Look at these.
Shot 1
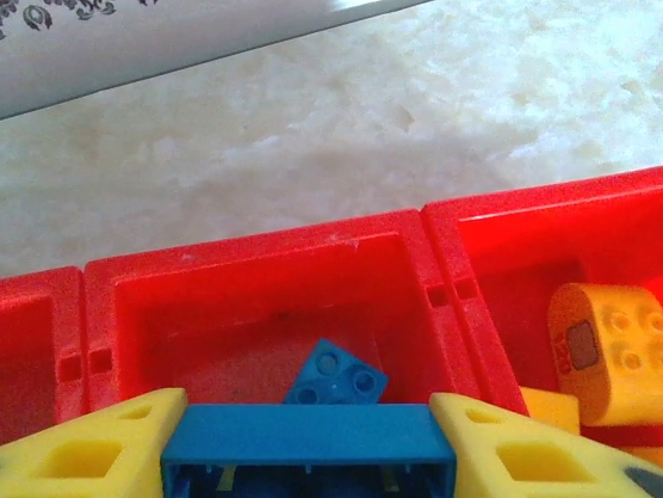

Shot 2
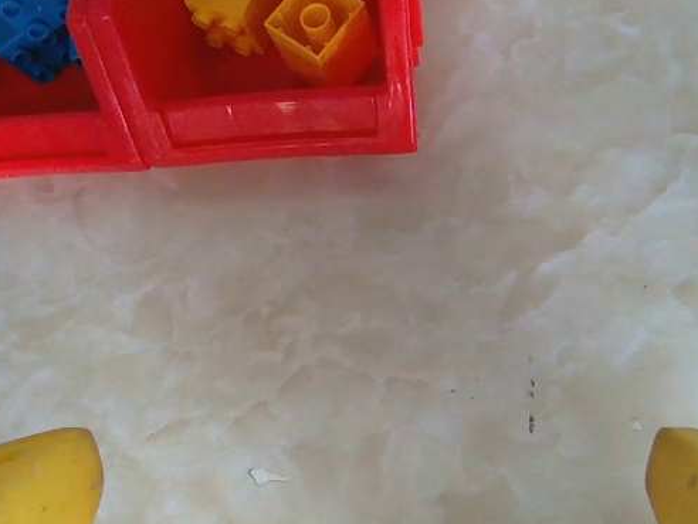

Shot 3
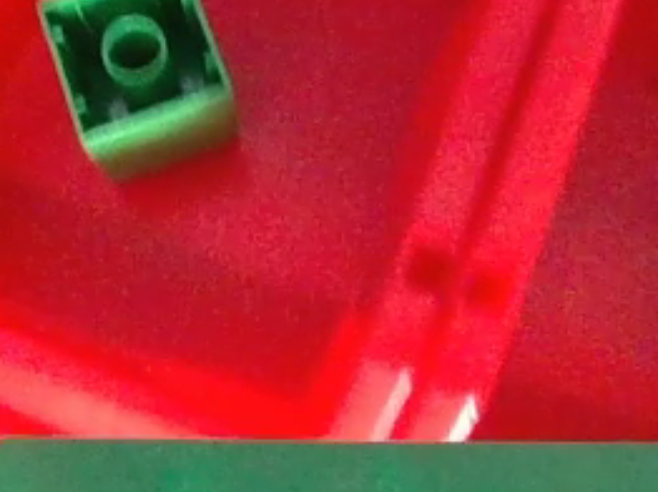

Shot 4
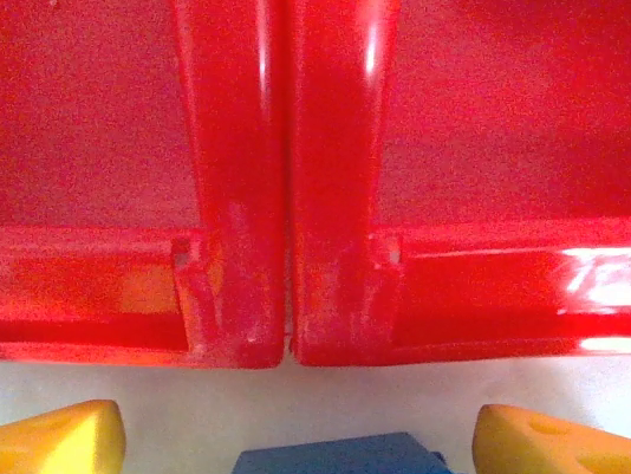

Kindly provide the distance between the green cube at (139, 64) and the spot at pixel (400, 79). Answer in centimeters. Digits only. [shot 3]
6.8
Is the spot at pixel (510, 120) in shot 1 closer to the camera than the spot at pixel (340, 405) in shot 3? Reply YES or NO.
NO
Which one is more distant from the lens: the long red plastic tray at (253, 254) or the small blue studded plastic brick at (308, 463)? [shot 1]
long red plastic tray
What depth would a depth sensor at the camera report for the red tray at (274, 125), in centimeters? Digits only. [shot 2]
23.1
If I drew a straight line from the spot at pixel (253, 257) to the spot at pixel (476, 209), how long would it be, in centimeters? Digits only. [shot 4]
7.0
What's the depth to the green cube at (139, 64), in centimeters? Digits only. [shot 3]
20.6
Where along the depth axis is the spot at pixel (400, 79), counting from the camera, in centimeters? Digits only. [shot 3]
24.2
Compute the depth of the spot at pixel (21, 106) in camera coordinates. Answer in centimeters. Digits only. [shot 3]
23.7
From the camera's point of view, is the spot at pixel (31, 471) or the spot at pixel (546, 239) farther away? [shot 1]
spot at pixel (546, 239)
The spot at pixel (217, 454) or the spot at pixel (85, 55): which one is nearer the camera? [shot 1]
spot at pixel (217, 454)
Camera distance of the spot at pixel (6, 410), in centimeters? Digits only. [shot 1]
20.1
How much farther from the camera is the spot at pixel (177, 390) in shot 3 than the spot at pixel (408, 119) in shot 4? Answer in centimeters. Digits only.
7.5
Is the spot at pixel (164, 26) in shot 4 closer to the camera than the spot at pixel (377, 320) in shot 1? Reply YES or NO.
YES
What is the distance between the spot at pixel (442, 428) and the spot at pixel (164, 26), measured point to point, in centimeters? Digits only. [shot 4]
12.0
